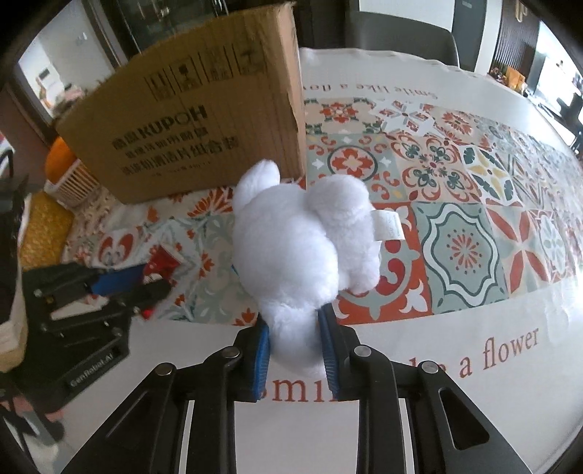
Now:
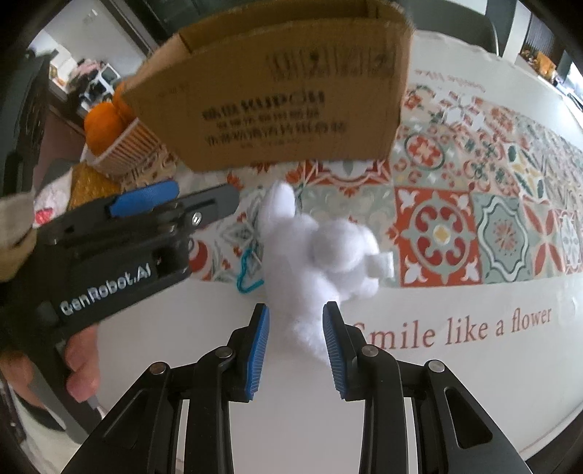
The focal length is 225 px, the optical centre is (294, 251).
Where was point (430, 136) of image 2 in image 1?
[362, 147]
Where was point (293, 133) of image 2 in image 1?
[191, 156]
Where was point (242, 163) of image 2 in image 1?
[159, 194]
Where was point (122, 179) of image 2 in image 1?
[76, 209]
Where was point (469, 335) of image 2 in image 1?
hidden
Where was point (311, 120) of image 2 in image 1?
[202, 139]
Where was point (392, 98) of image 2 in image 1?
[277, 97]
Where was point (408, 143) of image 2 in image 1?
[333, 157]
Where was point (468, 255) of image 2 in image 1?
[410, 279]
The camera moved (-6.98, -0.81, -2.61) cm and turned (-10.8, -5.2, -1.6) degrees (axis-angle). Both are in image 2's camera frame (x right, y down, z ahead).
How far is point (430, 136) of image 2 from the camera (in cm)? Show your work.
In image 1: (362, 147)
Lens distortion: too large to triangulate
Depth ≈ 20.7 cm
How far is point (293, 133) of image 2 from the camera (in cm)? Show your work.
In image 1: (191, 156)
Lens distortion: too large to triangulate
Depth ≈ 18.0 cm
